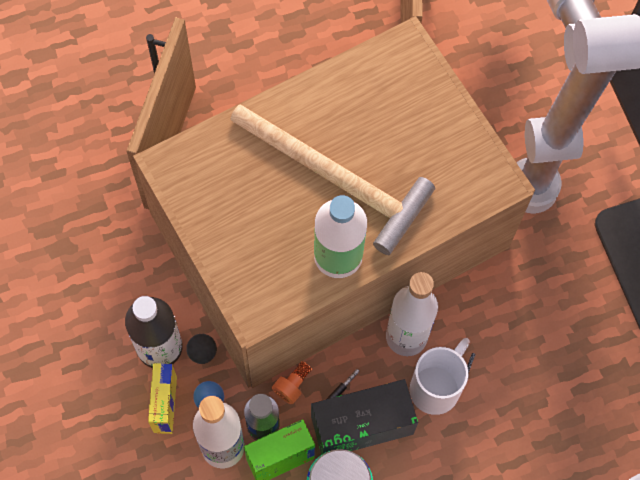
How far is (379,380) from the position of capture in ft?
5.661

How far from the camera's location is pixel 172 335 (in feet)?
5.360

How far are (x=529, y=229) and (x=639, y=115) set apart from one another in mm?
229

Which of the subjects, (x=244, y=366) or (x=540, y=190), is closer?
(x=244, y=366)

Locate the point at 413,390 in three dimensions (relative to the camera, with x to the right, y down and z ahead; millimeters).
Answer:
(129, 207, 1680)

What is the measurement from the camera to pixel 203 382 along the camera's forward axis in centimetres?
168.9

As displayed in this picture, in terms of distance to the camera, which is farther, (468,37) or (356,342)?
(468,37)

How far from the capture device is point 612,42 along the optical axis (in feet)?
4.441

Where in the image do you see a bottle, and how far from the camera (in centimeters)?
(261,416), 157.7 centimeters

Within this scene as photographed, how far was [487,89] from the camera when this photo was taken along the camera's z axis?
6.216ft

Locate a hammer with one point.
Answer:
[344, 179]

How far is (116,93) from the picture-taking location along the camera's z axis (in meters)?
1.882

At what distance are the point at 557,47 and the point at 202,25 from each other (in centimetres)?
56.0

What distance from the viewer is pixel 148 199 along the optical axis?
5.663 feet

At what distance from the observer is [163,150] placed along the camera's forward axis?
5.334 feet

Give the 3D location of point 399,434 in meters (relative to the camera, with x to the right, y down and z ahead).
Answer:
(0.109, 0.266, 1.668)

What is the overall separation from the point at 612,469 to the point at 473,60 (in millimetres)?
660

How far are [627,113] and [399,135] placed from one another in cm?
37.0

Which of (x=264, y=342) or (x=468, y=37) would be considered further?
(x=468, y=37)
